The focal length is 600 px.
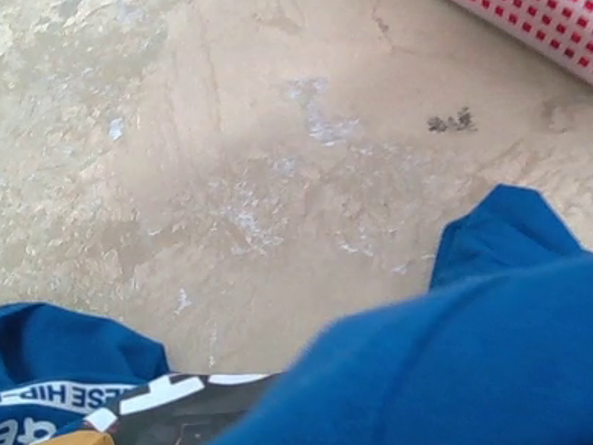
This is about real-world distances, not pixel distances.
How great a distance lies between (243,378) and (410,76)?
9.17 inches

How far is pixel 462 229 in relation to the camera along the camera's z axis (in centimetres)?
27.5

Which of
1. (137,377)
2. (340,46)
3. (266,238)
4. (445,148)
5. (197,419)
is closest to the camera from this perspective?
(197,419)

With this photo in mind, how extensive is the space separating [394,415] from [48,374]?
0.716 feet

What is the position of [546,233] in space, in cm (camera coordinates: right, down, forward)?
(11.9, 0.5, 27.9)

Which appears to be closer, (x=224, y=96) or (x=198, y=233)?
(x=198, y=233)

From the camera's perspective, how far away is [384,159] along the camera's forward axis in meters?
0.340

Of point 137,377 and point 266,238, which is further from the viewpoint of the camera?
point 266,238

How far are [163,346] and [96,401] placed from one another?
0.048 metres

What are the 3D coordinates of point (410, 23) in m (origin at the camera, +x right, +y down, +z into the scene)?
(0.078, -0.135, 0.404)

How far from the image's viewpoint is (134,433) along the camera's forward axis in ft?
0.667

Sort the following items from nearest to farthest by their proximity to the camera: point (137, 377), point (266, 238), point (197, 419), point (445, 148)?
point (197, 419) → point (137, 377) → point (266, 238) → point (445, 148)

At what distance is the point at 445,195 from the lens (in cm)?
32.8

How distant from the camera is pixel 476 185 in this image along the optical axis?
333 millimetres

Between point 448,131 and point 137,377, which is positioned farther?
point 448,131

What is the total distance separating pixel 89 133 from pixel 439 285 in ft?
0.701

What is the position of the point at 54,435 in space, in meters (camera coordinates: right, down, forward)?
(-0.086, 0.076, 0.211)

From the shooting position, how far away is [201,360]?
10.76 inches

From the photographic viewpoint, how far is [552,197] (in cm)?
33.0

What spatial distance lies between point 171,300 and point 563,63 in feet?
0.918

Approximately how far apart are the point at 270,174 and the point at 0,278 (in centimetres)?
14.7

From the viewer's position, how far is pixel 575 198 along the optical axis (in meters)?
0.329

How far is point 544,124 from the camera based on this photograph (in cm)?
35.9
